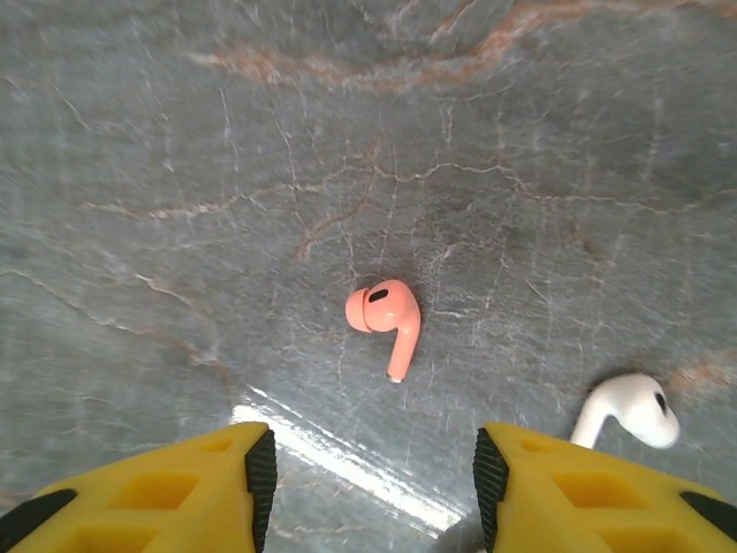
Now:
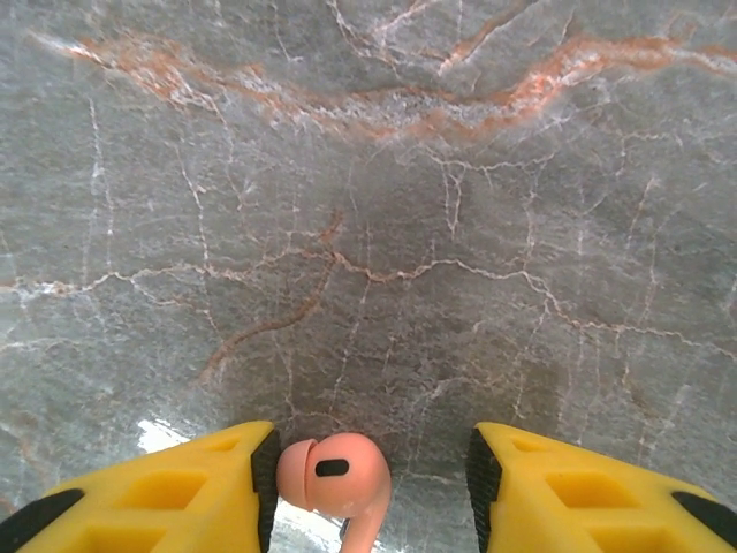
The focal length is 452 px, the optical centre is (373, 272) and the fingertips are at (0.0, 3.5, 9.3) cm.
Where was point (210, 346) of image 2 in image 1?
[300, 235]
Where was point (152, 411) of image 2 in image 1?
[267, 282]
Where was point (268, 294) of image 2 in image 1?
[334, 198]
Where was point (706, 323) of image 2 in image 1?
[632, 189]
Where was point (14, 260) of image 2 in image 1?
[182, 193]
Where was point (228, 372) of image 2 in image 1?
[312, 251]
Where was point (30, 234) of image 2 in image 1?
[191, 176]
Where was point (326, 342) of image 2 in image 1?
[372, 226]
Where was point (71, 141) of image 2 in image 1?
[211, 115]
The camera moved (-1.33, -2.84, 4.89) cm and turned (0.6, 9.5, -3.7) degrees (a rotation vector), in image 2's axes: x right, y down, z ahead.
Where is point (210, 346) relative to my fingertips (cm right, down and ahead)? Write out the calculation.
Match in image 1: (300, 235)
Lens distortion: small
Without the rotation = (300, 235) rotated by (-0.6, -9.5, 3.7) degrees = (223, 231)
Parallax in y = 231 - 346 = -115 px
Pixels from centre = 231 - 272 = -41 px
Depth = (focal length × move down - pixels from centre × move ahead) / parallax = (452 × (-2.84) - (-41) × 4.89) / (-115) = (-1283.68 - (-200.49)) / (-115) = -1083.19 / (-115) = 9.4 cm
Right of the camera = (x - centre x) × depth / focal length = (210 - 373) × 9.4 / 452 = -3.4 cm
Down from the camera = (y - centre y) × depth / focal length = (346 - 272) × 9.4 / 452 = 1.5 cm
Offset = (right, down, depth) - fingertips = (-3.4, 1.5, 9.4) - (0.0, 3.5, 9.3) = (-3.4, -2.0, 0.1) cm
Between the fingers? maybe
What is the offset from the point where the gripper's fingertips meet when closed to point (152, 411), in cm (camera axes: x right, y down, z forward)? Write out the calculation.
Match in image 1: (267, 282)
Lens distortion: small
Without the rotation = (267, 282) rotated by (-0.6, -9.5, 3.7) degrees = (183, 278)
Parallax in y = 278 - 411 = -133 px
Pixels from centre = 278 - 272 = 6 px
Depth = (focal length × move down - pixels from centre × move ahead) / parallax = (452 × (-2.84) - 6 × 4.89) / (-133) = (-1283.68 - 29.34) / (-133) = -1313.02 / (-133) = 9.9 cm
Right of the camera = (x - centre x) × depth / focal length = (152 - 373) × 9.9 / 452 = -4.8 cm
Down from the camera = (y - centre y) × depth / focal length = (411 - 272) × 9.9 / 452 = 3.0 cm
Offset = (right, down, depth) - fingertips = (-4.8, 3.0, 9.9) - (0.0, 3.5, 9.3) = (-4.8, -0.5, 0.6) cm
Between the fingers? maybe
